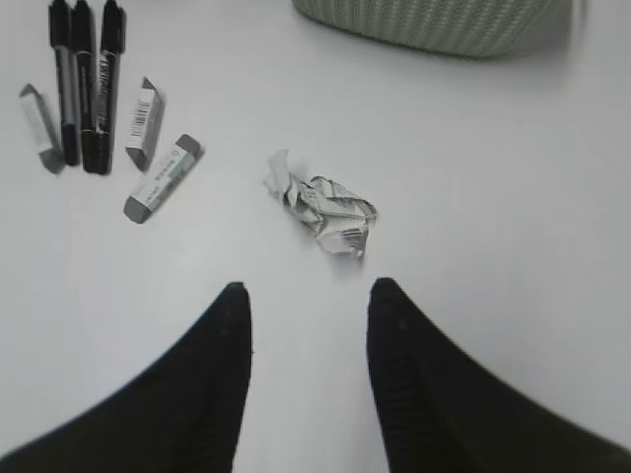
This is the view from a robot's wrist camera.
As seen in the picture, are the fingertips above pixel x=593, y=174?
no
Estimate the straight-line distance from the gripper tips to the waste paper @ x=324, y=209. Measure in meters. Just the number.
0.184
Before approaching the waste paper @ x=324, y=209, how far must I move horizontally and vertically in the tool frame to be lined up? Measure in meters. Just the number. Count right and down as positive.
0.011, 0.047
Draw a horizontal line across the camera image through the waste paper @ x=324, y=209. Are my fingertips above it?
no
